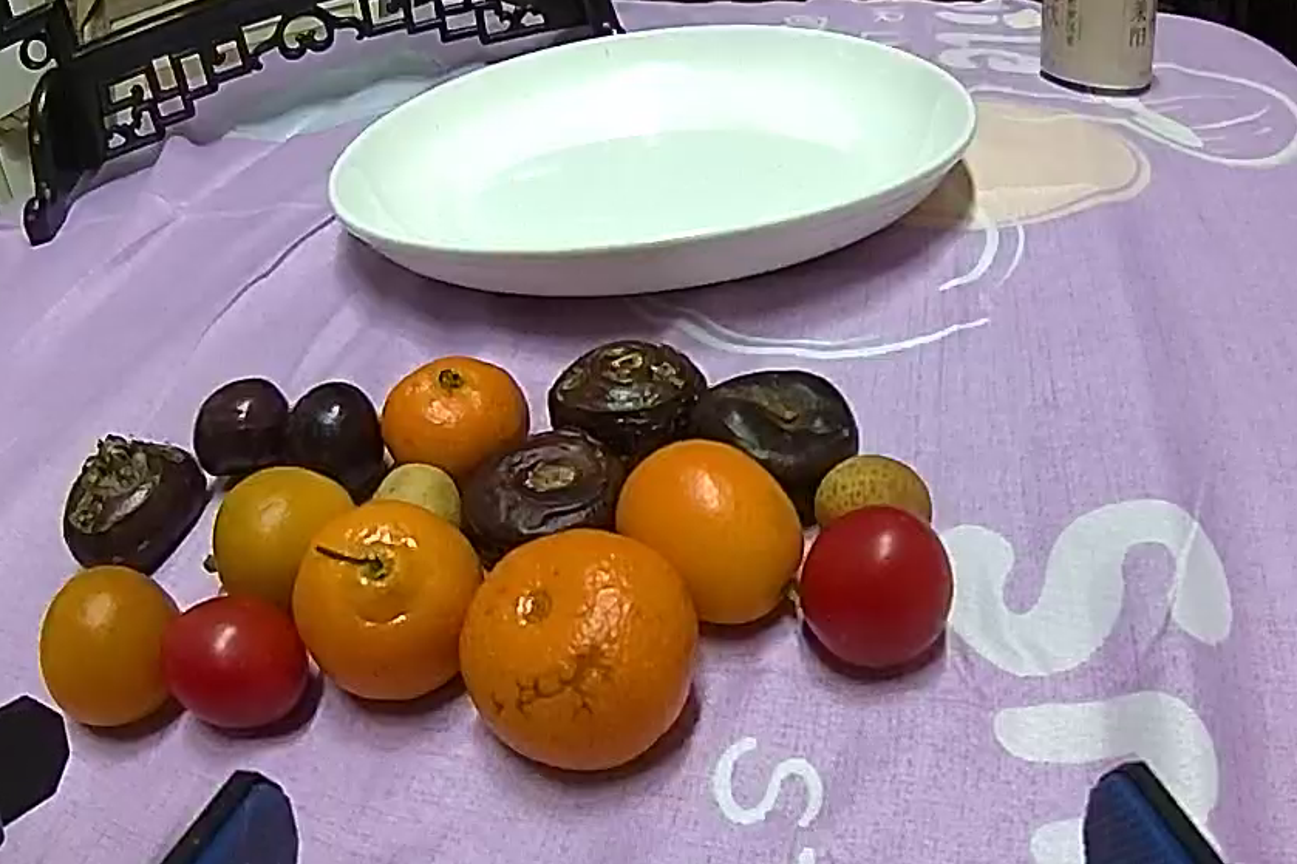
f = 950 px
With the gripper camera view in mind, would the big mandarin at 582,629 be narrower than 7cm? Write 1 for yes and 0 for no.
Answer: 1
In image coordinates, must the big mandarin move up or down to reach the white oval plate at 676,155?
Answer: Up
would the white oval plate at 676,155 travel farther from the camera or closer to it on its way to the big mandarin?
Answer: Closer
